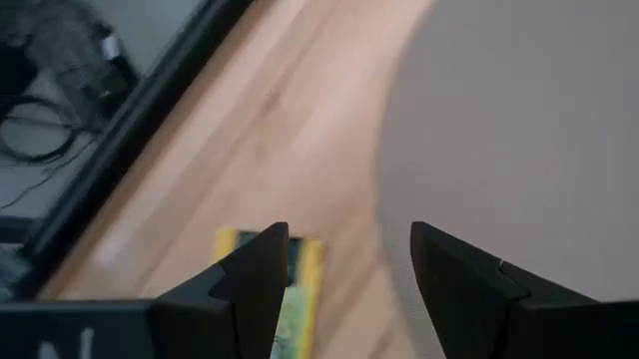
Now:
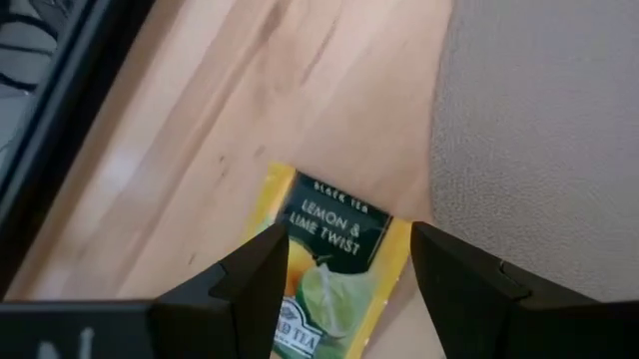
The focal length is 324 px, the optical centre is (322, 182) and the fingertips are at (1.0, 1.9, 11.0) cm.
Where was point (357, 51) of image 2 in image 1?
[326, 122]
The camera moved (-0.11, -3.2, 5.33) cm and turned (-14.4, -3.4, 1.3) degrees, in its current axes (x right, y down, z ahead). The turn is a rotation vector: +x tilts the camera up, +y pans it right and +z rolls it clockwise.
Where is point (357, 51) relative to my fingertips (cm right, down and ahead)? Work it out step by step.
Match in image 1: (326, 122)
Lens distortion: small
With the camera's turn undone = (326, 122) rotated by (14.4, 3.4, -1.3) degrees = (344, 31)
Shift in y = 31 - 51 = -20 px
Pixels from centre = 31 - 182 = -151 px
Depth = (focal length × move down - pixels from centre × move ahead) / shift = (324 × (-3.2) - (-151) × 5.33) / (-20) = (-1036.8 - (-804.83)) / (-20) = -231.97 / (-20) = 11.6 cm
Right of the camera = (x - centre x) × depth / focal length = (357 - 322) × 11.6 / 324 = 1.3 cm
Down from the camera = (y - centre y) × depth / focal length = (51 - 182) × 11.6 / 324 = -4.7 cm
Offset = (right, down, depth) - fingertips = (1.3, -4.7, 11.6) - (1.0, 1.9, 11.0) = (0.3, -6.6, 0.6) cm
Is that point where the fingertips would close? no
